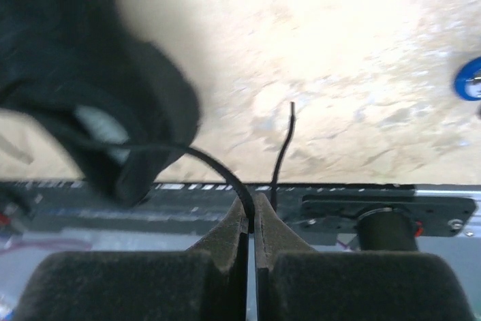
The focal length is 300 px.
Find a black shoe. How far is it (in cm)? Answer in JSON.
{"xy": [61, 47], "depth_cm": 15.9}
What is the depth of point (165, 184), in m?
0.376
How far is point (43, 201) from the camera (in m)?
0.426
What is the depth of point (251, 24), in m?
0.223
